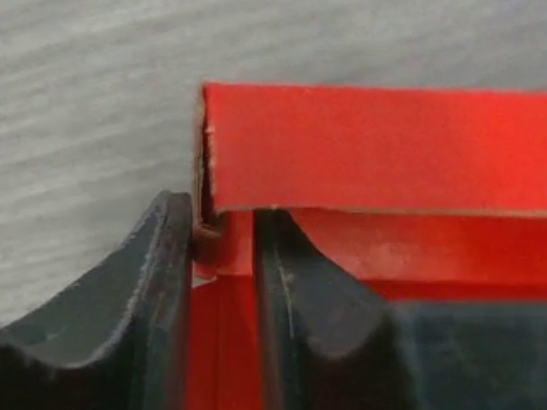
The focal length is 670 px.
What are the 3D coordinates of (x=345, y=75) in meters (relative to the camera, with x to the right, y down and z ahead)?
(0.022, -0.039, 0.201)

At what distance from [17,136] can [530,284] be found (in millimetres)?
154

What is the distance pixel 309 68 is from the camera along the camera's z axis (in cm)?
20.2

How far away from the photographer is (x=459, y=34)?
0.660ft

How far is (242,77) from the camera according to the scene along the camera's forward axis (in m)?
0.20

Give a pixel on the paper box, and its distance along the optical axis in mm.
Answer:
(491, 152), 106 mm

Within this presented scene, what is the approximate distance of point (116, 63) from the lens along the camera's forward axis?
0.20m

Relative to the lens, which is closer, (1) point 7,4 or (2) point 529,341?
(2) point 529,341

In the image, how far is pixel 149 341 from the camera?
0.247 feet

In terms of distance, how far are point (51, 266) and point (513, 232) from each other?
0.13m

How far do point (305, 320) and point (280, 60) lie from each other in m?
0.13

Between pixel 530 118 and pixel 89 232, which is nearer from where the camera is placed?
pixel 530 118

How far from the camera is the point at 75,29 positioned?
0.20 m

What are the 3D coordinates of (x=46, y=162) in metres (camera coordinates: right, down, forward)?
(-0.070, -0.013, 0.202)

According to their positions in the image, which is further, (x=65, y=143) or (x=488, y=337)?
(x=65, y=143)

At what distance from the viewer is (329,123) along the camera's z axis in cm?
10.6

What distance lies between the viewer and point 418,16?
202 mm

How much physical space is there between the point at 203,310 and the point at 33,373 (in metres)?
0.14
